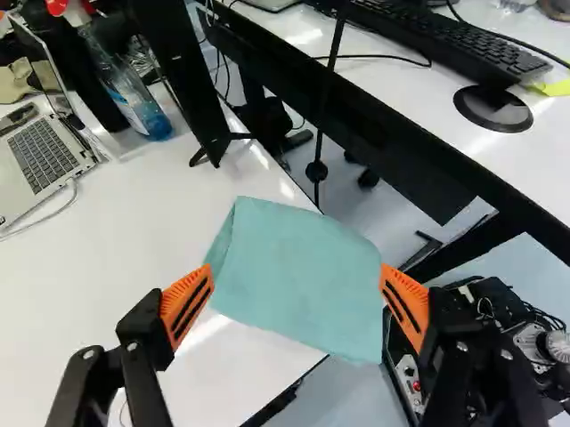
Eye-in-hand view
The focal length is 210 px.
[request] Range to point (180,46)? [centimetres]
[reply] 25.0 cm
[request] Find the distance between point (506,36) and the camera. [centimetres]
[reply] 32.1 cm
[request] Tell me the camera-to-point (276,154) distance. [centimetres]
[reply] 148.3 cm
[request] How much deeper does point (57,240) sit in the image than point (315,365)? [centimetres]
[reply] 10.2 cm
